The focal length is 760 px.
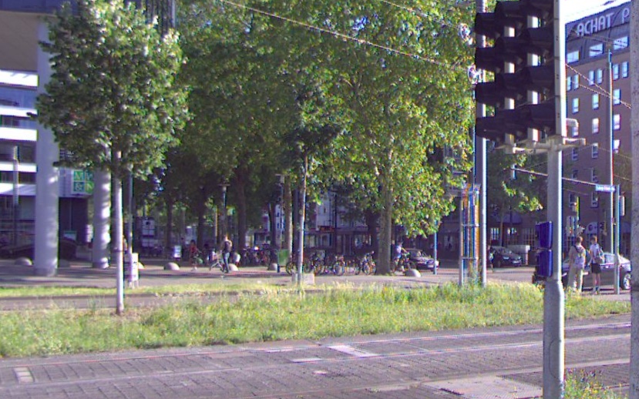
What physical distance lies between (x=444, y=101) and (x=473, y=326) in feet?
68.9

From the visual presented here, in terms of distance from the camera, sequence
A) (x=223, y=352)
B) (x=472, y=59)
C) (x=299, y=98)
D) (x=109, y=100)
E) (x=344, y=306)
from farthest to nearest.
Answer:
(x=299, y=98)
(x=344, y=306)
(x=109, y=100)
(x=223, y=352)
(x=472, y=59)

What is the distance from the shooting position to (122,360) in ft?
34.1

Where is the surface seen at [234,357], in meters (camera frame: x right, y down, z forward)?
(-1.12, 2.07, 10.67)

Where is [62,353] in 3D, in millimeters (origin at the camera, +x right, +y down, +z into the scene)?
(-3424, 2036, 11089)

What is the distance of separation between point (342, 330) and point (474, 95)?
25.8ft

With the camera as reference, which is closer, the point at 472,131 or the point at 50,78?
the point at 472,131

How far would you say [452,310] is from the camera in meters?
15.3

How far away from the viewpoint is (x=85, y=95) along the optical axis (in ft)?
50.7

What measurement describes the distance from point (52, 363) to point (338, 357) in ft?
11.8

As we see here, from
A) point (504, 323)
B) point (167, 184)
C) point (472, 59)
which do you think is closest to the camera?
point (472, 59)

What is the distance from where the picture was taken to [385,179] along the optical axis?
36626 millimetres

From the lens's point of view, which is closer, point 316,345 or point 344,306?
point 316,345

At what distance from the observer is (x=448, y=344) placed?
37.6 ft

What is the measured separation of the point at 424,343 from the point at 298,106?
676 inches

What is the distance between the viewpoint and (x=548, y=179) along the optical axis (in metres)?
5.62

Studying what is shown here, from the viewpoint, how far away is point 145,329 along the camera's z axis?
42.2 feet

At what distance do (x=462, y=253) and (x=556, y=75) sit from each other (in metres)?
16.5

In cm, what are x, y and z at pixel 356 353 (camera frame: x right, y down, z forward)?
(54, 209, 1073)

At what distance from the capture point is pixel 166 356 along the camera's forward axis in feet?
35.2

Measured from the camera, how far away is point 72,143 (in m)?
15.5

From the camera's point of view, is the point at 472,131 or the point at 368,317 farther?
the point at 368,317

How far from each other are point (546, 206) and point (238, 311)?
9.74 m
